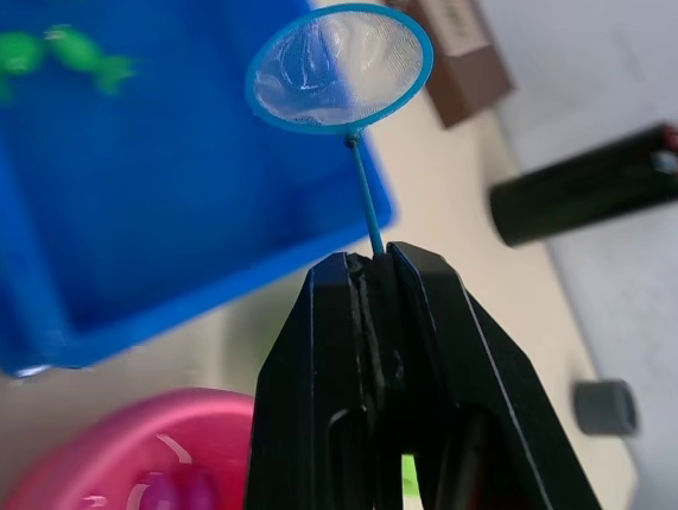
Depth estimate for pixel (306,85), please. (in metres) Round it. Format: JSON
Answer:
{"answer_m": 0.19}
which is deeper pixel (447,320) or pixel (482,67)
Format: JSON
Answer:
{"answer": "pixel (482,67)"}
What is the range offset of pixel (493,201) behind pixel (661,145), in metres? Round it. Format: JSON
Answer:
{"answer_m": 0.13}
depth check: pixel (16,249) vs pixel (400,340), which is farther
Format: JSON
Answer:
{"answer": "pixel (16,249)"}
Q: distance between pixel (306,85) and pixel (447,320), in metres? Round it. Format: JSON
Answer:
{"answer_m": 0.15}
